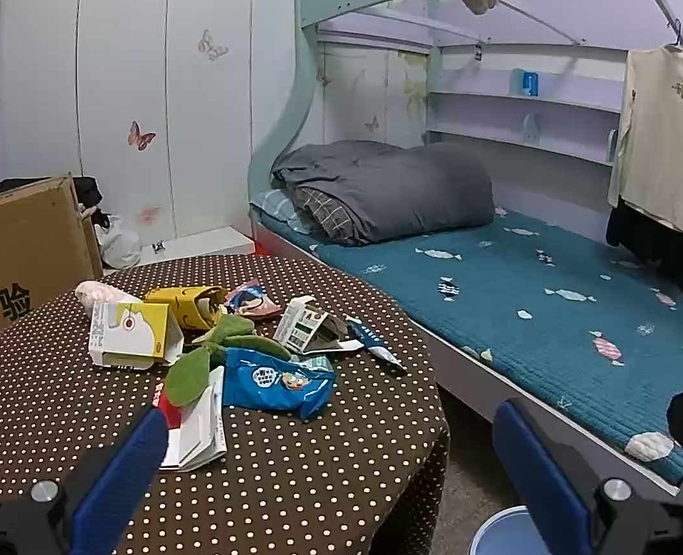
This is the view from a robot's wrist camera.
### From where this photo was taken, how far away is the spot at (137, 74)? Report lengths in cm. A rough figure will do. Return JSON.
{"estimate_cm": 136}

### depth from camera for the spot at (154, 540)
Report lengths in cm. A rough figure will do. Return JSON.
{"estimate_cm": 19}

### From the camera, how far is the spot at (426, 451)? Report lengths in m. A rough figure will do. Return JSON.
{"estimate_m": 0.28}

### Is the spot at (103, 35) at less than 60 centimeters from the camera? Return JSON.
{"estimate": false}

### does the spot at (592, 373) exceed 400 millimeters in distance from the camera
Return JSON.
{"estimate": true}

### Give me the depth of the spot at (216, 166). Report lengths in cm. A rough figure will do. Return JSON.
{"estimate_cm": 172}

